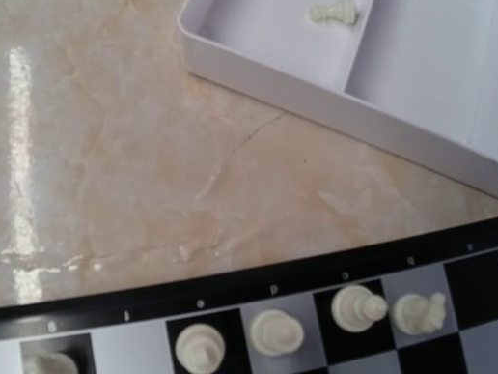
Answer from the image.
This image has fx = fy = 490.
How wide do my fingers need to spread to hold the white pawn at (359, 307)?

The white pawn at (359, 307) is approximately 2.0 cm in width.

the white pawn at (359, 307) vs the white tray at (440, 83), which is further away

Out of the white pawn at (359, 307) and the white tray at (440, 83), the one further from the camera is the white tray.

